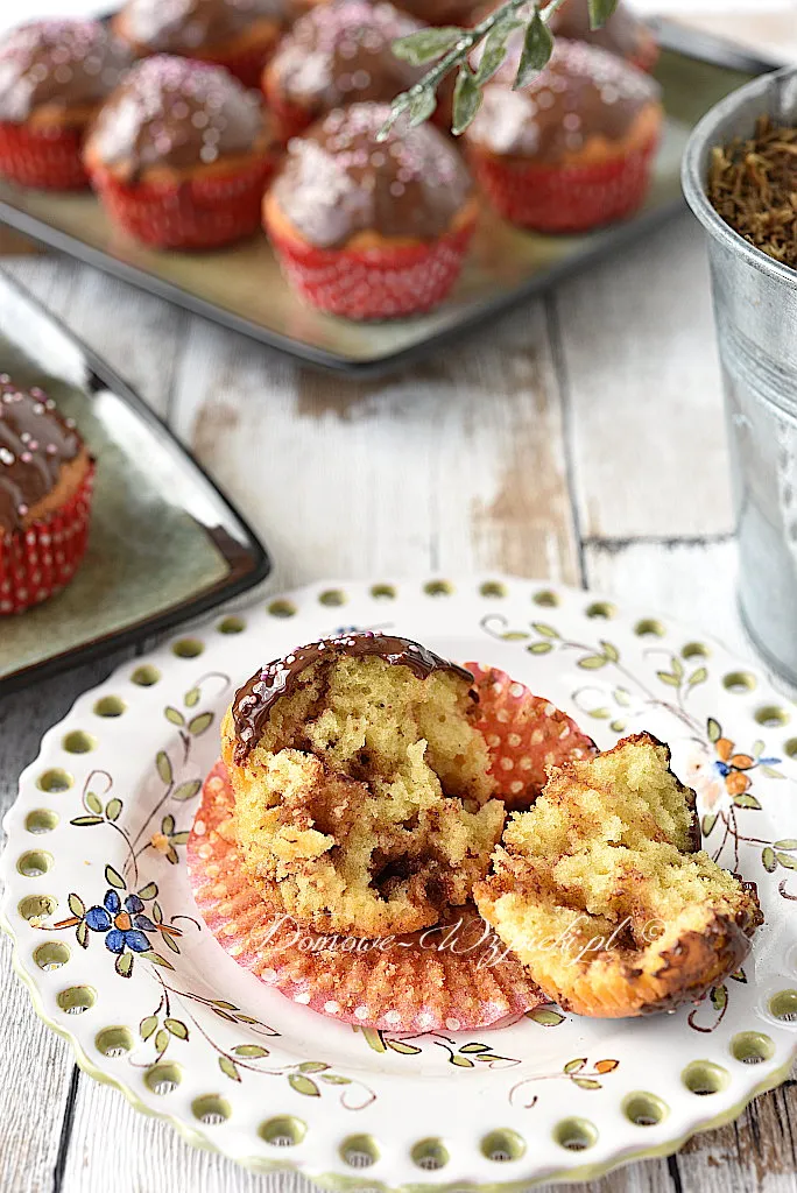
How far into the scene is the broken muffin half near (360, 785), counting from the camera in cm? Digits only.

47.4

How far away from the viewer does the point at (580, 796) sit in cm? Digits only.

46.8

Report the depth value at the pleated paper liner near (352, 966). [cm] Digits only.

46.5

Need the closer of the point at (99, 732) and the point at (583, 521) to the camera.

point at (99, 732)

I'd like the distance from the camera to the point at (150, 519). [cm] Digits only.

60.9

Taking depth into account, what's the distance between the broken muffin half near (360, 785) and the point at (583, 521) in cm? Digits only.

19.8

